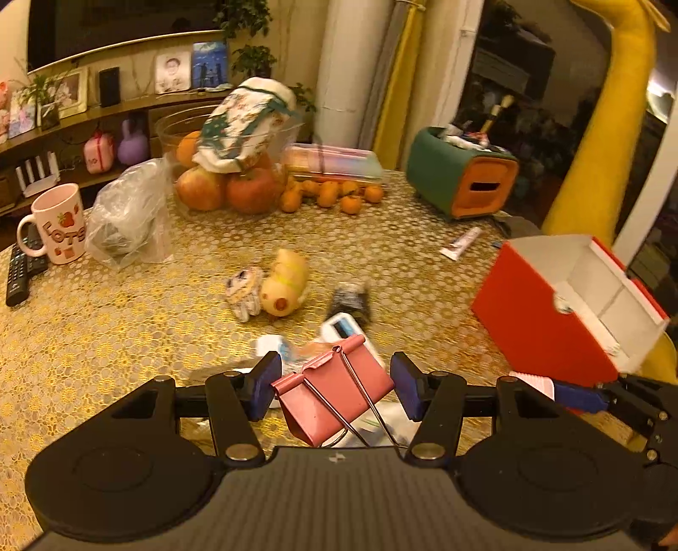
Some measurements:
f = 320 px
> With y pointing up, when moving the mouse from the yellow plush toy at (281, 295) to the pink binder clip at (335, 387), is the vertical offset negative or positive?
negative
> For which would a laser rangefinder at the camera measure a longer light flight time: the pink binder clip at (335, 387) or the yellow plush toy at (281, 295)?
the yellow plush toy
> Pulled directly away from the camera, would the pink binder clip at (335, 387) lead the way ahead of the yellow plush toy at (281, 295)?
no
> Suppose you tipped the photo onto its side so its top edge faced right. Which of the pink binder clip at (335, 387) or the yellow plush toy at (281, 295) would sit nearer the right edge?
the yellow plush toy
